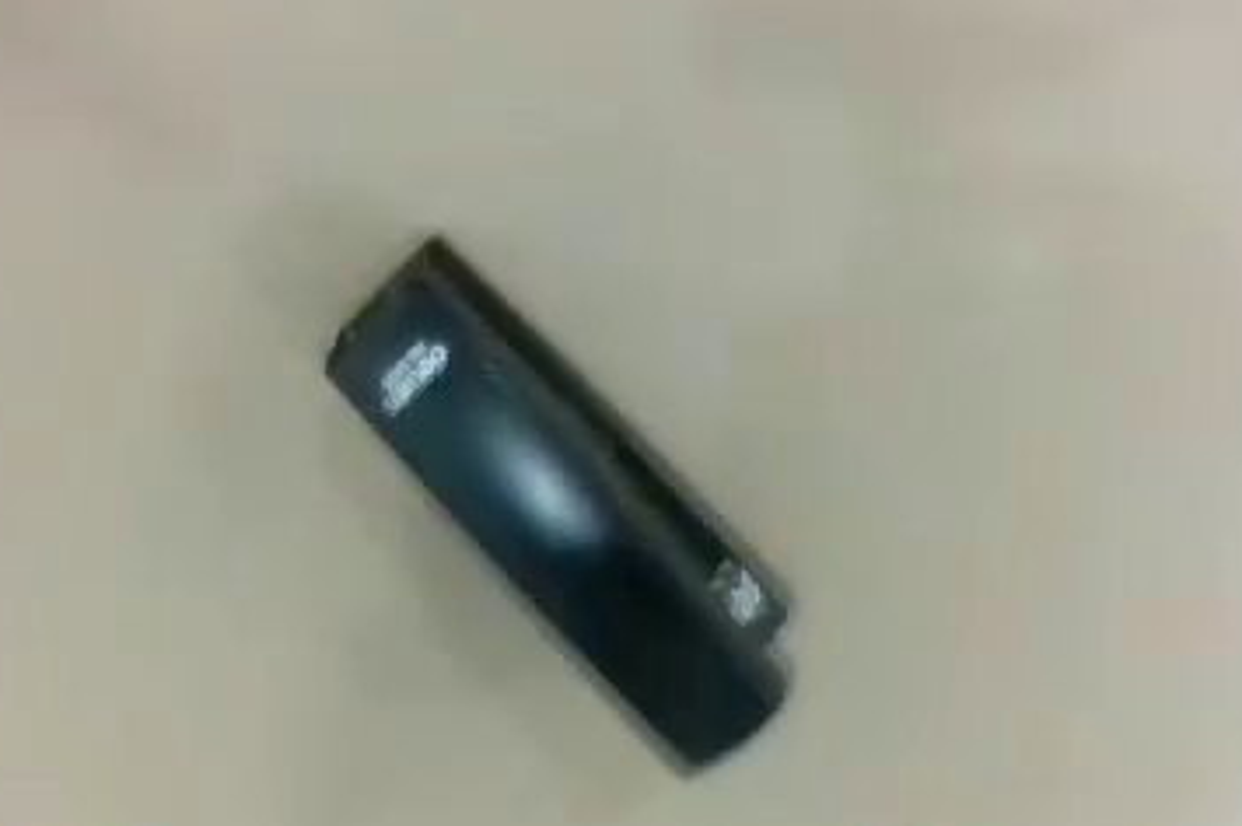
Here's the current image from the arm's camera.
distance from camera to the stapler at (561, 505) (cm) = 24.2
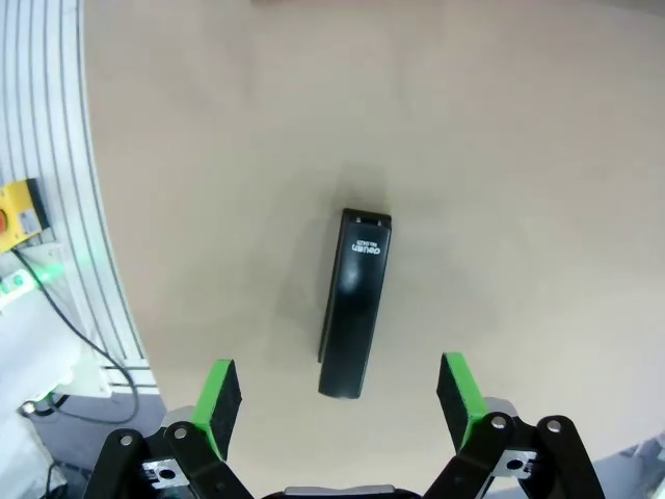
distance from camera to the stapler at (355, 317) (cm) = 22.3
